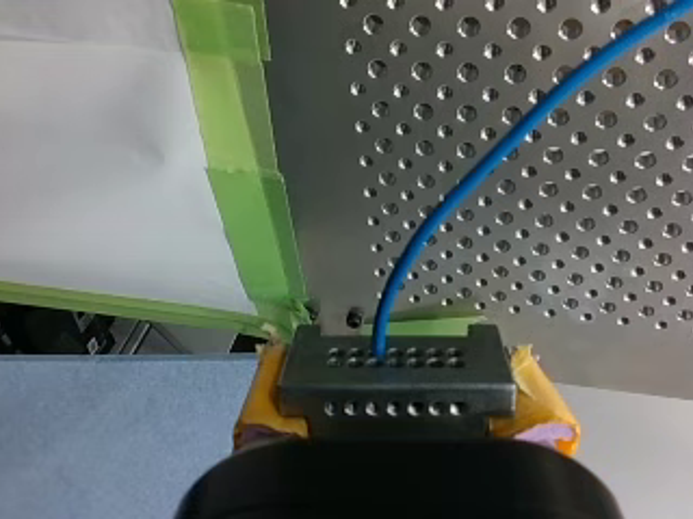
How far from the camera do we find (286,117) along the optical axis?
0.324 metres

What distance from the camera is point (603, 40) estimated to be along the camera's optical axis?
0.846 feet

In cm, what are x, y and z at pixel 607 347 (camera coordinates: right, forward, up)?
(15.7, 38.3, -5.3)

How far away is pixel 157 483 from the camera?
548 mm

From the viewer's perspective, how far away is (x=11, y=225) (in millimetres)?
453

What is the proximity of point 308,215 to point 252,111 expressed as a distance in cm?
6.8

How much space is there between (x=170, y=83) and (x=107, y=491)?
1.261 feet

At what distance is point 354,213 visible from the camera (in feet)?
1.172

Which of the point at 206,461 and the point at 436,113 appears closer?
the point at 436,113

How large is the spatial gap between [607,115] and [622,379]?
191mm

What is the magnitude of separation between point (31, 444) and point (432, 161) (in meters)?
0.407

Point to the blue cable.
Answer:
(468,189)

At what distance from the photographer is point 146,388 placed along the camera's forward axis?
48.2 cm

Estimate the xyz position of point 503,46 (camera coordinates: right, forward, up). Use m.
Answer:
(0.065, 0.270, 0.088)

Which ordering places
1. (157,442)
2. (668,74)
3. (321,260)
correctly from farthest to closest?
1. (157,442)
2. (321,260)
3. (668,74)

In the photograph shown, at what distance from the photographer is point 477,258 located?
359 millimetres

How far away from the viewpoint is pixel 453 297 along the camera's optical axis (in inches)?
15.14
